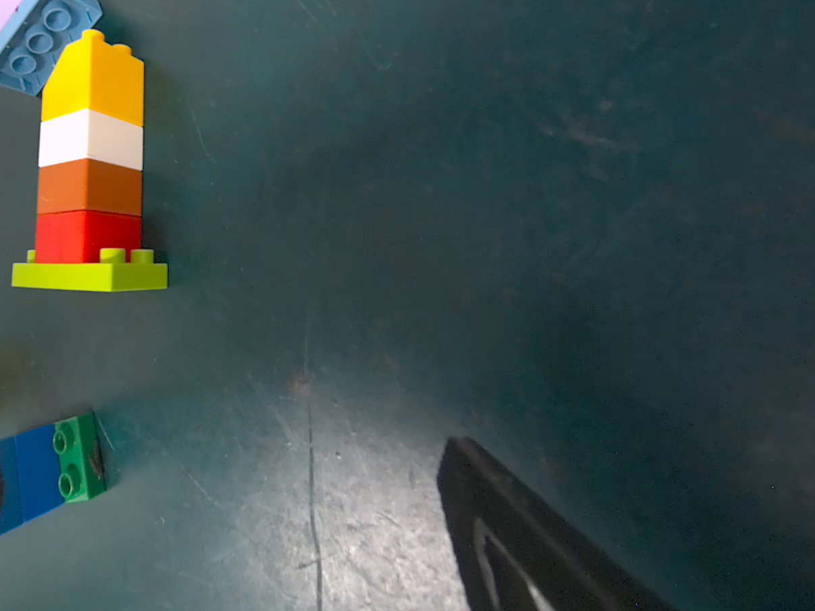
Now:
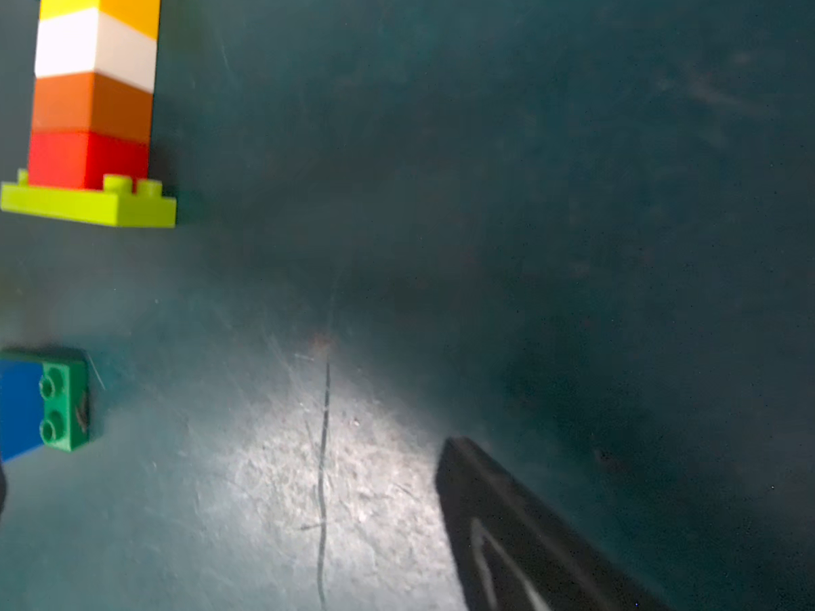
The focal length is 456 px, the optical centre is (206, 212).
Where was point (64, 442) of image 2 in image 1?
[82, 495]
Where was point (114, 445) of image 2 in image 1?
[125, 505]
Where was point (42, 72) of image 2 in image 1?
[45, 163]
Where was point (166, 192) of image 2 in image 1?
[157, 258]
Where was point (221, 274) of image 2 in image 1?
[210, 327]
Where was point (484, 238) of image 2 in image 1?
[426, 274]
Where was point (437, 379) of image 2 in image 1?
[403, 406]
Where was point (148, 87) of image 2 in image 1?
[137, 167]
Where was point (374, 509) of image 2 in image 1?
[362, 539]
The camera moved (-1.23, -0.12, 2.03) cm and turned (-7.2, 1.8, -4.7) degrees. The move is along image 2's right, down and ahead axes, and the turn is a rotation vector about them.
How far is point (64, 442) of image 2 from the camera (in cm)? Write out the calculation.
In image 1: (82, 495)
Lens distortion: small, but non-square pixels can throw off triangulation
Estimated depth ≈ 18.5 cm
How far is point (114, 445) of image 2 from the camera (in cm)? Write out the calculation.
In image 1: (125, 505)
Lens distortion: small, but non-square pixels can throw off triangulation
Estimated depth ≈ 18.4 cm
